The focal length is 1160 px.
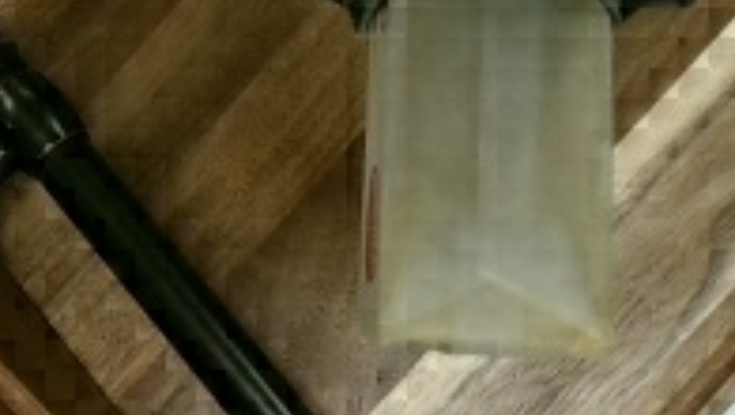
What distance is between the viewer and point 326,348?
428 millimetres

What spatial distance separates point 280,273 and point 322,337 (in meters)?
0.03

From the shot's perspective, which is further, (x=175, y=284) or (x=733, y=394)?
(x=733, y=394)

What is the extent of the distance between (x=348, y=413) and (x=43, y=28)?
0.19m

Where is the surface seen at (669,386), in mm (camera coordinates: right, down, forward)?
(106, 64, 424)

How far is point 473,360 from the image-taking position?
42.6cm

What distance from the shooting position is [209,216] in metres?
0.44

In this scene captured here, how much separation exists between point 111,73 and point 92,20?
2.2 centimetres

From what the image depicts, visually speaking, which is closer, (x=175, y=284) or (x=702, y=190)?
(x=175, y=284)

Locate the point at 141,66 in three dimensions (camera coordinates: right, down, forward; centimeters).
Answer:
(-8.7, -5.5, 44.3)

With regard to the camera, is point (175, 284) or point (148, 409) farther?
point (148, 409)

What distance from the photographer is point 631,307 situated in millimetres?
427

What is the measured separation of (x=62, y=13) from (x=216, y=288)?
0.12 metres

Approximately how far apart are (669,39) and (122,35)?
0.669 feet

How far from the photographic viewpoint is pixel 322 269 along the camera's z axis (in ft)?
1.42

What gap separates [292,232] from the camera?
0.43m

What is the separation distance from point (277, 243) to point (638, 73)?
14.6 centimetres

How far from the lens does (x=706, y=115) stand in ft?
1.43

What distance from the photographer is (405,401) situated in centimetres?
42.5

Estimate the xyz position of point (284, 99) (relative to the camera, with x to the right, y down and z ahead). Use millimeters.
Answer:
(-31, -41, 440)

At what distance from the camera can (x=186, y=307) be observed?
36.8 cm
